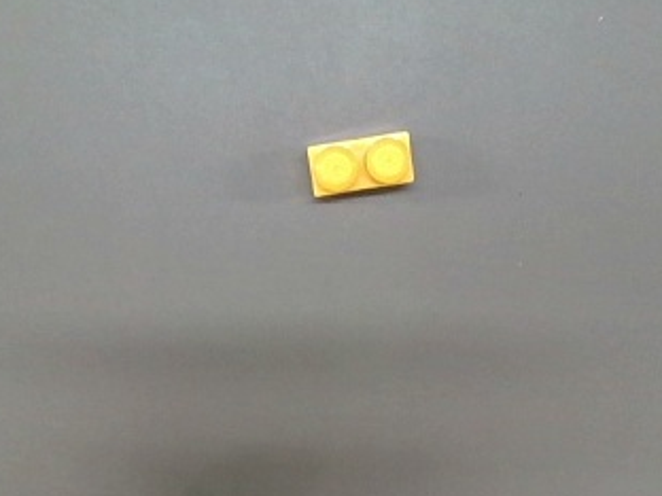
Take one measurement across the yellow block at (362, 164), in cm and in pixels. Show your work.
True size ≈ 6.3 cm
Opposite edges: (310, 173), (411, 157)
Size in pixels = √((411 − 310)² + (173 − 157)²) = 102 px
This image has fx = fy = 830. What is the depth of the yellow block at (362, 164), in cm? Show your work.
Distance = focal length × true size ÷ size in pixels = 830 × 6.3 ÷ 102 = 51.3 cm
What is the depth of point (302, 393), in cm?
55.4
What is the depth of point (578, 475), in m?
0.567
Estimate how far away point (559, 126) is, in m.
0.516
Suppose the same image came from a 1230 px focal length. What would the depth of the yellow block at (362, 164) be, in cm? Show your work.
Distance = focal length × true size ÷ size in pixels = 1230 × 6.3 ÷ 102 = 76.0 cm
